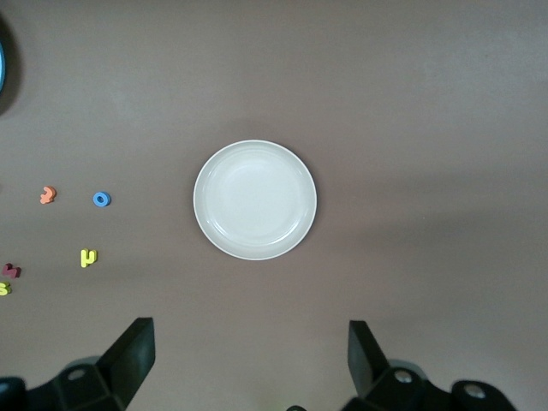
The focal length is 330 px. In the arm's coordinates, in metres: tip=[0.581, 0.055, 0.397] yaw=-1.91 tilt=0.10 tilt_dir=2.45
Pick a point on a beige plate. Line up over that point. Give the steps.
Beige plate: pixel (254, 199)
Spot straight below the gripper: (274, 194)
Offset right in the image: about -0.034 m
Offset up in the image: about -0.009 m
Image right, in the arm's axes = (cos(yaw), sin(yaw)) = (cos(-1.91), sin(-1.91)) = (-0.333, -0.943)
Image up, in the arm's axes = (-sin(yaw), cos(yaw)) = (0.943, -0.333)
Move = offset right * image right + offset up * image up = -0.034 * (-0.333, -0.943) + (-0.009) * (0.943, -0.333) = (0.003, 0.035) m
Target = tip + move = (0.581, 0.055) + (0.003, 0.035) = (0.584, 0.090) m
Length of the move = sqrt(0.003^2 + 0.035^2) = 0.035 m
Lined up to begin with (within 0.02 m)? 0.035 >= 0.02, so no
